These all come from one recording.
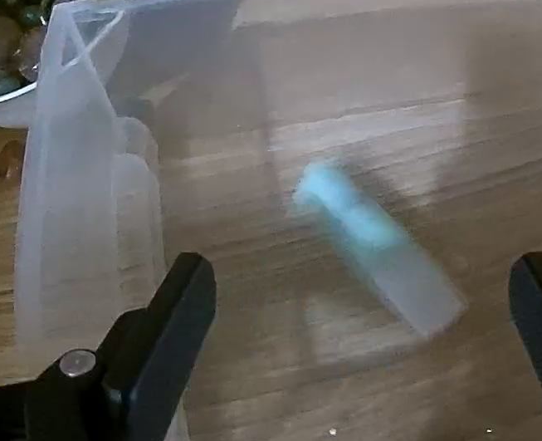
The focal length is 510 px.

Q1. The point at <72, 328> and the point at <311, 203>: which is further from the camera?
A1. point at <311, 203>

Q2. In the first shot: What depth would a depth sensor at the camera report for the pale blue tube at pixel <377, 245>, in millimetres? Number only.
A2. 185

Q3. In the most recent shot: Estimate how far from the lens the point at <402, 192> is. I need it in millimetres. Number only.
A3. 193

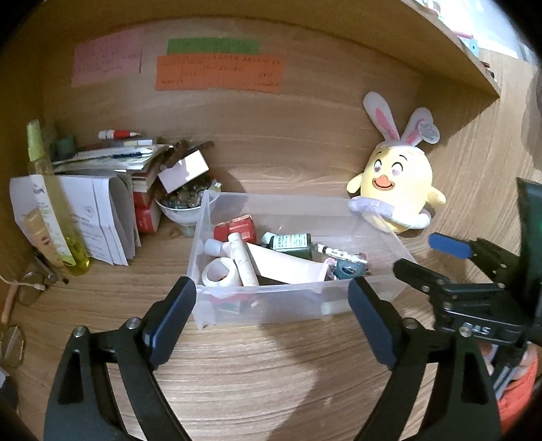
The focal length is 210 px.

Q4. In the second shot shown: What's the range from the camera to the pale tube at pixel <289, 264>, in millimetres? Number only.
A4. 218

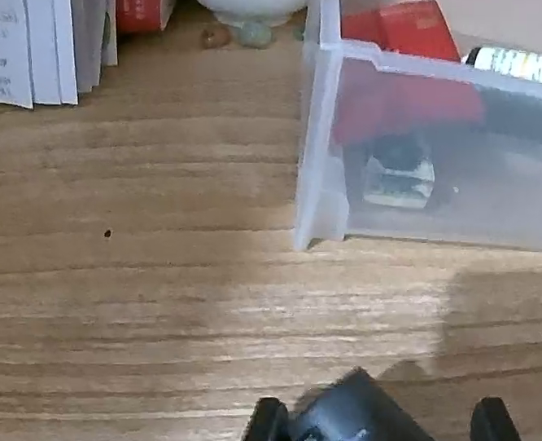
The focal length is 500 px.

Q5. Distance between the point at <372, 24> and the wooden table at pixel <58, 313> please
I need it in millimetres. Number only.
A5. 191

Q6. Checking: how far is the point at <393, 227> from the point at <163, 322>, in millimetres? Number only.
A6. 86

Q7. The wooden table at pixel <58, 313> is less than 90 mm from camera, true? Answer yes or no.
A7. No.

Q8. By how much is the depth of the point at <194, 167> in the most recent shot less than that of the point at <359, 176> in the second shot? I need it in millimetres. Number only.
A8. 231

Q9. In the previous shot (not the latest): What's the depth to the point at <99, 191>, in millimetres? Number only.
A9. 180

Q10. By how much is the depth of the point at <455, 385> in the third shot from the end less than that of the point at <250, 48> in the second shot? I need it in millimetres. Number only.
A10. 98

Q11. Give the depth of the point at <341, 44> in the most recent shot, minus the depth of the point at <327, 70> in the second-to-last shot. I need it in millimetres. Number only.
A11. -181

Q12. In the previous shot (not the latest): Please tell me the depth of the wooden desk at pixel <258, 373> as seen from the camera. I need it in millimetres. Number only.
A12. 170

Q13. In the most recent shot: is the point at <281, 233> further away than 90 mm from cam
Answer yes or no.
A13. Yes.

